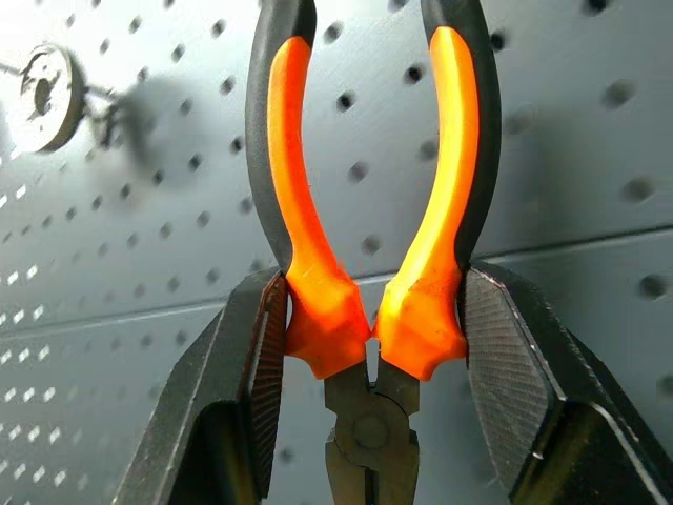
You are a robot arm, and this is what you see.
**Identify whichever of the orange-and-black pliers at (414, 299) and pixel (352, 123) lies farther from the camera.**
Pixel (352, 123).

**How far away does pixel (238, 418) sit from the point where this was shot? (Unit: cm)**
6.0 cm.

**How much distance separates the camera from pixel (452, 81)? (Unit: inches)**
3.1 in.

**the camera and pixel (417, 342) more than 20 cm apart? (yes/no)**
No.

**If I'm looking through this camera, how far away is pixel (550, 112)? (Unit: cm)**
12.9 cm.

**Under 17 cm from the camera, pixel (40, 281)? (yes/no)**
No.

